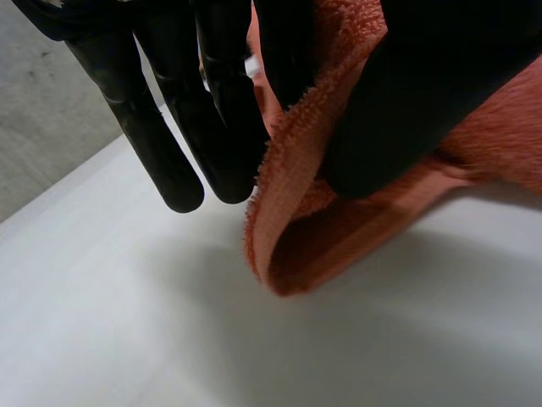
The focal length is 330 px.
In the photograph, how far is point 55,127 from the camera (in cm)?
55.4

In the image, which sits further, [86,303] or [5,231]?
[5,231]

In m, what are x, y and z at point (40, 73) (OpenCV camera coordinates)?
(-0.375, -0.216, 0.534)

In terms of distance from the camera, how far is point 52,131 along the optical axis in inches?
21.75

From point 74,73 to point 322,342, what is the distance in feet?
2.076

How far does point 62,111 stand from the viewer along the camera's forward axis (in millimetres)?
559

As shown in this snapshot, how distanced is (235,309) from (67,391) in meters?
0.083

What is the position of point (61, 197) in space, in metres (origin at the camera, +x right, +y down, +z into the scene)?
(-0.268, -0.011, 0.420)

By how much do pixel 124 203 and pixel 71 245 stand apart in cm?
5.3

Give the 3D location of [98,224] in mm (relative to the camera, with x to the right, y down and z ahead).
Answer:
(-145, 15, 276)

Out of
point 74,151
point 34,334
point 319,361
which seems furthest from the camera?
point 74,151

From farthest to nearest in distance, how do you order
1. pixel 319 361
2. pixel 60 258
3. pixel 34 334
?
1. pixel 60 258
2. pixel 34 334
3. pixel 319 361

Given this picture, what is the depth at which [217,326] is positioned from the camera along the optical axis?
0.491 ft

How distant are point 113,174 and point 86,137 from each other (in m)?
0.259

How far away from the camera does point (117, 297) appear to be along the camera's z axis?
187mm

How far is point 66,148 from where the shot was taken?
0.568m

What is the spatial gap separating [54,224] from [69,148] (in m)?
0.293

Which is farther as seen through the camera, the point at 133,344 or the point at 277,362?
the point at 133,344

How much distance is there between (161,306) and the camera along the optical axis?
0.558ft

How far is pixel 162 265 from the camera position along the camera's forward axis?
19.7 cm

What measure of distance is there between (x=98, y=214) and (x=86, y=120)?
0.373 m

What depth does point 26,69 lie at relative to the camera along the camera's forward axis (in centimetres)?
52.2

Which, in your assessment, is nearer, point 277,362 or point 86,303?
point 277,362
